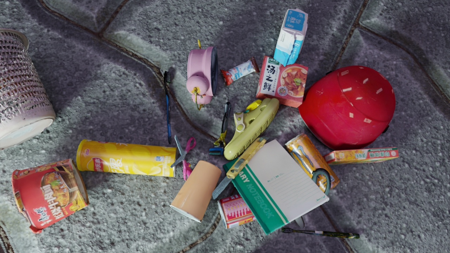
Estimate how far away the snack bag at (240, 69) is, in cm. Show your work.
Edges: (223, 78), (257, 64)
Actual size across the line of sight: about 9.4 cm
Size in the image = sqrt((257 - 223)^2 + (78 - 64)^2) = 37 px
Focal length: about 320 px
Depth = focal length * actual size / size in the image = 320 * 9.4 / 37 = 81.3 cm
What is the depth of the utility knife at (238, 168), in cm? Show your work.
Edges: (263, 137), (211, 195)
Actual size across the line of sight: about 18.2 cm
Size in the image = sqrt((263 - 211)^2 + (195 - 137)^2) = 78 px
Depth = focal length * actual size / size in the image = 320 * 18.2 / 78 = 74.7 cm
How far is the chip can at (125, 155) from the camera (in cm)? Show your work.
Edges: (76, 153), (175, 161)
Actual size across the line of sight: about 22.4 cm
Size in the image = sqrt((175 - 76)^2 + (161 - 153)^2) = 99 px
Depth = focal length * actual size / size in the image = 320 * 22.4 / 99 = 72.4 cm
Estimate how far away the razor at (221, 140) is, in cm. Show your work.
Edges: (229, 101), (214, 155)
Actual size across the line of sight: about 13.7 cm
Size in the image = sqrt((229 - 214)^2 + (155 - 101)^2) = 56 px
Depth = focal length * actual size / size in the image = 320 * 13.7 / 56 = 78.3 cm
